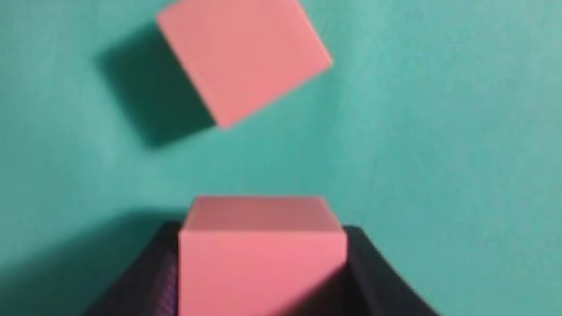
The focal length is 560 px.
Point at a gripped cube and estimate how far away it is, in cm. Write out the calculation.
Position in the image: (261, 260)
Opposite edges: (179, 295), (341, 295)
Size in pixels = 341 - 179 = 162 px
Real size ≈ 2.9 cm
Distance = focal length · real size / size in pixels = 560 · 2.9 / 162 = 10.0 cm
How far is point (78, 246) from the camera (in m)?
0.16
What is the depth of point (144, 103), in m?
0.15
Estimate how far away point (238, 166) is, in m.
0.16
